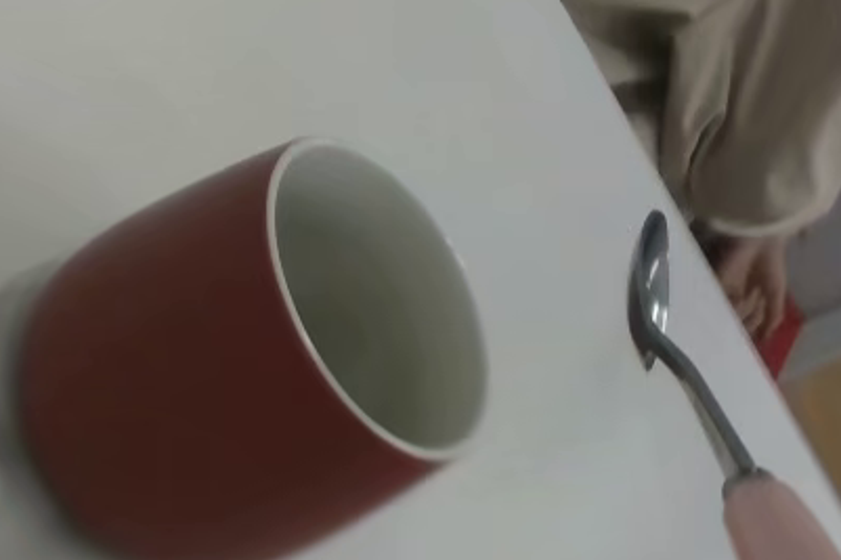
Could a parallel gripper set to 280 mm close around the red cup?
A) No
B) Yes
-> B
